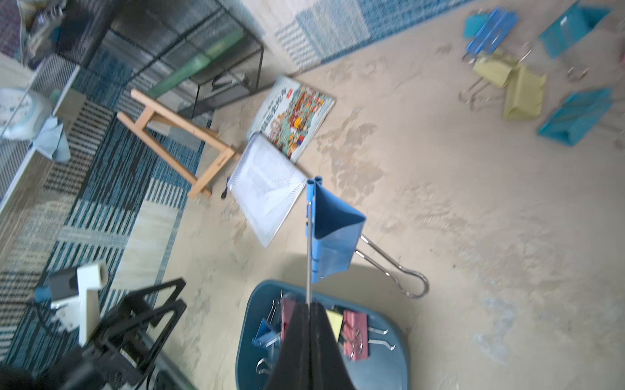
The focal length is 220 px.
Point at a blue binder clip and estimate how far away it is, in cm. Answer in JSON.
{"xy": [502, 20], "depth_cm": 28.2}
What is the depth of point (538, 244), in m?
0.236
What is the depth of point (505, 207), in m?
0.262
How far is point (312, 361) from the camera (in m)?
0.067
